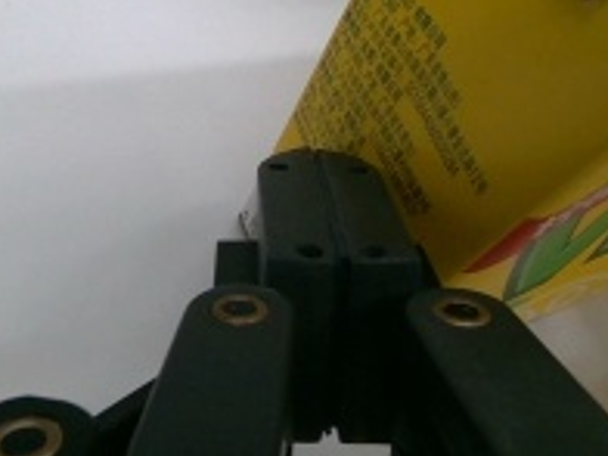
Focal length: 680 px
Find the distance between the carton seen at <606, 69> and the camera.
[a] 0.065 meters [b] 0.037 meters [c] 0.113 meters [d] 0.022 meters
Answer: a
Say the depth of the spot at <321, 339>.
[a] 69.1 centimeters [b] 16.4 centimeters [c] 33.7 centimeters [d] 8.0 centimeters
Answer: d
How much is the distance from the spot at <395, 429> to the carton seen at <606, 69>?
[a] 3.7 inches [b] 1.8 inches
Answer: b
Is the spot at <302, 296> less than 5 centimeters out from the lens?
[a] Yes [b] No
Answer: b
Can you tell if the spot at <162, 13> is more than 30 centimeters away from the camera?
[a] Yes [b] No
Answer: b
